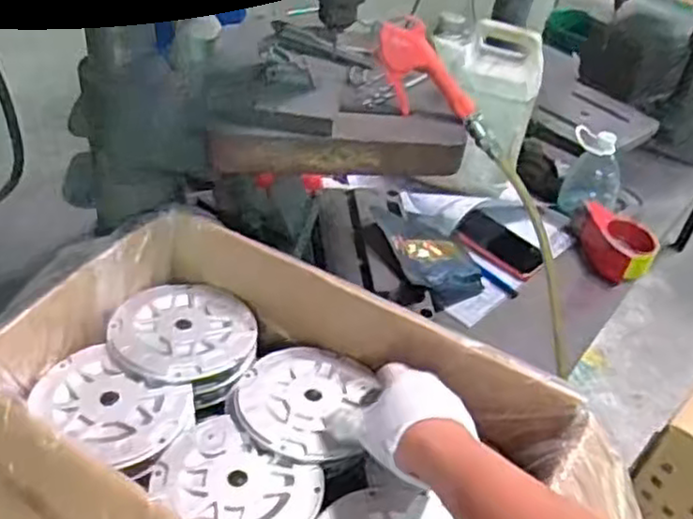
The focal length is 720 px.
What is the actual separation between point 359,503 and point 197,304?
26.3 centimetres

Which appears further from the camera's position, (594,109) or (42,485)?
(594,109)

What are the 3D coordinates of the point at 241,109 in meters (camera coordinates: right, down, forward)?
(-0.102, -0.146, 0.693)

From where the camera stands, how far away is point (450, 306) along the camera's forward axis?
991 millimetres

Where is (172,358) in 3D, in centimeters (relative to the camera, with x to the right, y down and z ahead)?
(-15.9, 9.0, 65.3)

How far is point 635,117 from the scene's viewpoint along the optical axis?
59.97 inches

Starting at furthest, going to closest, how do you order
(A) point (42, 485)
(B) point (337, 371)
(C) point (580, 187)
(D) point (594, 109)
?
(D) point (594, 109) > (C) point (580, 187) > (B) point (337, 371) > (A) point (42, 485)

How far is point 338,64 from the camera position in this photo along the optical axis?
743mm

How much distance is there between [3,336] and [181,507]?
0.666 ft

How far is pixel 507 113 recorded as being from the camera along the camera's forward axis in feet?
3.379

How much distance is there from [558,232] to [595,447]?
613mm

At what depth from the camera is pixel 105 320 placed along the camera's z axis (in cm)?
68.8

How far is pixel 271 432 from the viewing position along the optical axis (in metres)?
0.612

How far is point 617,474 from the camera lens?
0.580 m

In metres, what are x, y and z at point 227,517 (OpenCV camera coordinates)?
(-0.093, 0.201, 0.558)

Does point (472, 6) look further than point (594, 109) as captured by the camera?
Yes

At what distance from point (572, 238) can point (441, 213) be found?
21.1cm

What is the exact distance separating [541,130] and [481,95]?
0.369m

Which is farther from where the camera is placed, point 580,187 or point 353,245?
point 580,187

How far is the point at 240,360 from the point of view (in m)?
0.679

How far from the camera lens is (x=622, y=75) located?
6.249 ft

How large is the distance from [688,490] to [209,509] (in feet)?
2.089

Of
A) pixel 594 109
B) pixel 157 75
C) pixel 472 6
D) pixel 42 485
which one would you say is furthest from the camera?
pixel 472 6
